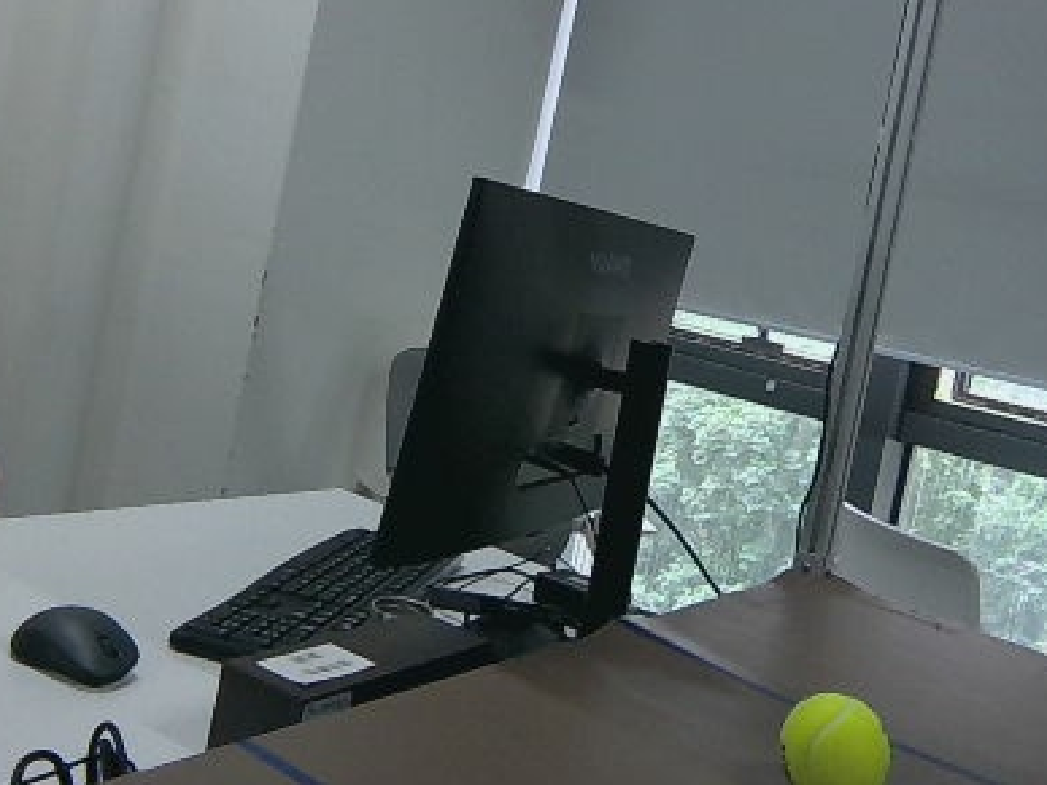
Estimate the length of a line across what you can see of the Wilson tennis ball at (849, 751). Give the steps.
Actual span ≈ 6.5 cm
Edge pixels: (781, 751), (889, 751)
Apparent span = 889 - 781 = 108 px
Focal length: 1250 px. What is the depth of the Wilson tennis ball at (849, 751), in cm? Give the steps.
Depth = focal length × actual span / apparent span = 1250 × 6.5 / 108 = 75.2 cm
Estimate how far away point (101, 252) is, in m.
2.27
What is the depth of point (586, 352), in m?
1.18
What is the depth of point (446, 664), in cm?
99.0
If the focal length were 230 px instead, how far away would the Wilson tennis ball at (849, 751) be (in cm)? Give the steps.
Depth = focal length × actual span / apparent span = 230 × 6.5 / 108 = 13.8 cm
